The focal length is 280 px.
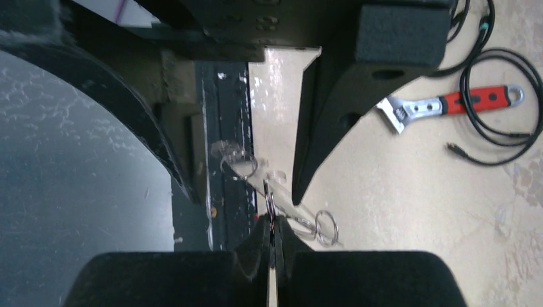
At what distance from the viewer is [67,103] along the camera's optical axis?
0.37 metres

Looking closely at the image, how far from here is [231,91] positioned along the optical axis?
39.0 cm

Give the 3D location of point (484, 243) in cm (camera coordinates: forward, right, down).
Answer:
(40.3, 30.4, 12.6)

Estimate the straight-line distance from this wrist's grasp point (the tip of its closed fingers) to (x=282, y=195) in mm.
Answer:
242

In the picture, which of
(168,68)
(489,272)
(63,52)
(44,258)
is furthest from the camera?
(489,272)

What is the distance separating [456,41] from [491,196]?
9.45 inches

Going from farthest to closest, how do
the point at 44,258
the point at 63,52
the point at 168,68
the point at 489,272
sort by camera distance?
the point at 489,272 → the point at 44,258 → the point at 168,68 → the point at 63,52

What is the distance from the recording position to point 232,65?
39.3 centimetres

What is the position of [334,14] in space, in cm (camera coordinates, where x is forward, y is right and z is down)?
(6.6, 1.4, -3.4)

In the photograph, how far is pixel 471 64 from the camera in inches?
15.95

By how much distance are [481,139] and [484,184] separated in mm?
67

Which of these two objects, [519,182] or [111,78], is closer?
[111,78]

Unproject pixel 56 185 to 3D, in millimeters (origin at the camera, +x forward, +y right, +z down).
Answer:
(361, -289, 37)

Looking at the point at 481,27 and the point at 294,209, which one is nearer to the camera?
the point at 294,209

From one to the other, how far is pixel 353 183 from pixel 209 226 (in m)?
0.21

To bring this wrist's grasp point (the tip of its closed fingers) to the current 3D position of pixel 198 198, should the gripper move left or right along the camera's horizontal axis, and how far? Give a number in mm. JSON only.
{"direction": "left", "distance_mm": 43}

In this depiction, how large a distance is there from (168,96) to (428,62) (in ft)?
0.30

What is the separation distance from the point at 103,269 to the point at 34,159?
17.45 inches

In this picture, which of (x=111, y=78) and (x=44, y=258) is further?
(x=44, y=258)

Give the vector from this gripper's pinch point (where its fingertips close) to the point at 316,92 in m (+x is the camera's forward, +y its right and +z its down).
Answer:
(-0.043, 0.017, -0.051)

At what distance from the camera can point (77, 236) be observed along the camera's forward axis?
1.177 feet

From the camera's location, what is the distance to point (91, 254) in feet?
1.18

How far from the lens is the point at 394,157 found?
401 mm

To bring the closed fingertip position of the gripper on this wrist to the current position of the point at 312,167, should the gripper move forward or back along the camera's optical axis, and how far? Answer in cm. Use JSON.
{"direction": "back", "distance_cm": 2.1}

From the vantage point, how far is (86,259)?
35.8 centimetres

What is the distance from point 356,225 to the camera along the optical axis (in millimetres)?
392

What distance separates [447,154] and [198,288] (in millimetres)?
458
